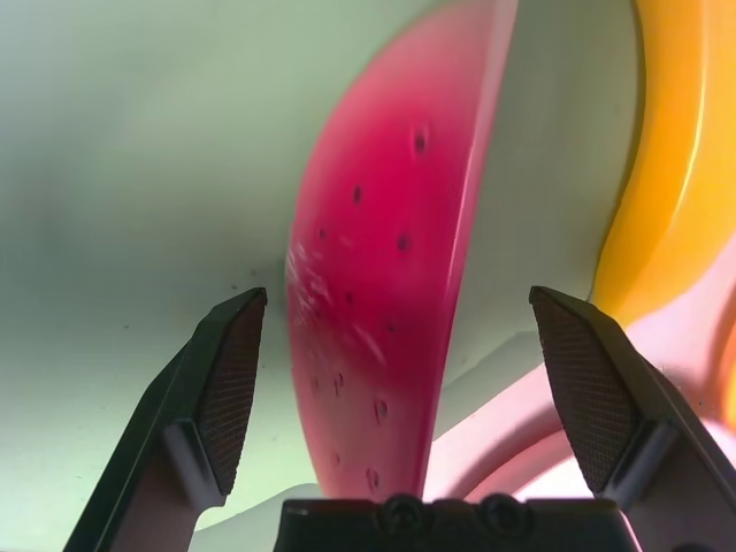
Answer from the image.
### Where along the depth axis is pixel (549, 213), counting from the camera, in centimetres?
around 15.3 centimetres

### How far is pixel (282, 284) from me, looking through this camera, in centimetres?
around 13.6 centimetres

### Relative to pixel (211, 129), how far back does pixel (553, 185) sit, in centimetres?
around 3.3 centimetres

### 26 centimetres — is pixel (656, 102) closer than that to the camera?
yep

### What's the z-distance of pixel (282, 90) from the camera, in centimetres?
around 11.7 centimetres

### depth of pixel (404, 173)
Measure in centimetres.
around 9.8 centimetres

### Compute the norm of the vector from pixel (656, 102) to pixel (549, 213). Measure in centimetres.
around 4.6 centimetres

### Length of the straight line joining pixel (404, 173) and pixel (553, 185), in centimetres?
around 7.5 centimetres

